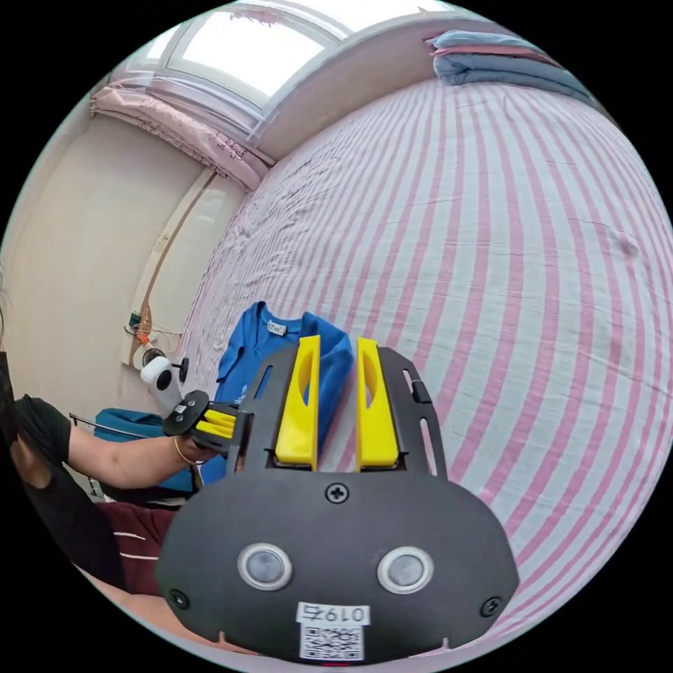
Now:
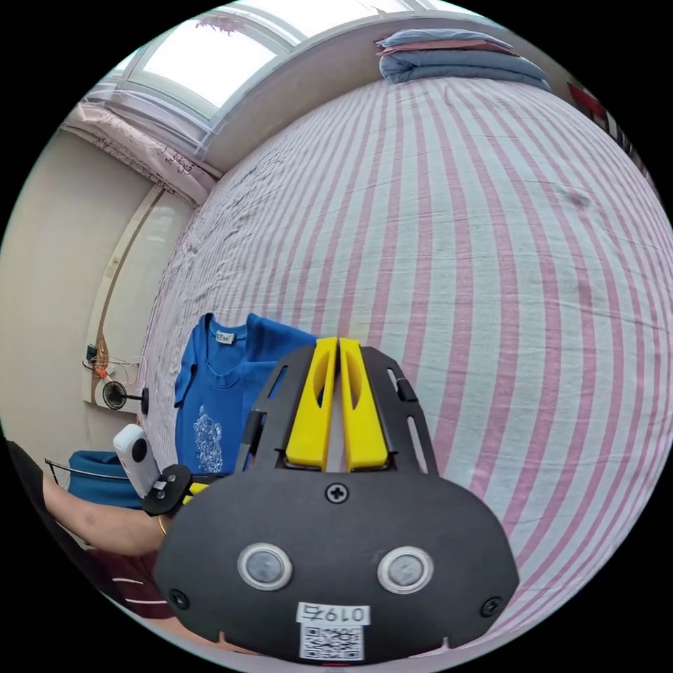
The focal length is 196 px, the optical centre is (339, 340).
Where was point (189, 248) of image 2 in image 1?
[241, 232]
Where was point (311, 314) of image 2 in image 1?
[364, 322]
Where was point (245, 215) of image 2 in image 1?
[301, 210]
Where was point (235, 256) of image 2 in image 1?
[291, 250]
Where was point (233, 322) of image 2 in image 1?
[286, 314]
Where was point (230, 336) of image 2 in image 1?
[282, 327]
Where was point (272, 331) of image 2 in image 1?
[325, 331]
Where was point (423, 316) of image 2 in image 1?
[468, 346]
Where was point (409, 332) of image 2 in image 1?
[453, 358]
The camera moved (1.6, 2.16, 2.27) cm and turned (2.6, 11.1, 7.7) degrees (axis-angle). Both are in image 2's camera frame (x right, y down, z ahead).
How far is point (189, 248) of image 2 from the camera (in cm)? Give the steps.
Same point in image 1: (241, 232)
Lens distortion: too large to triangulate
Depth ≈ 101.0 cm
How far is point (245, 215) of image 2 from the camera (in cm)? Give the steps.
Same point in image 1: (301, 210)
Lens distortion: too large to triangulate
Depth ≈ 50.0 cm
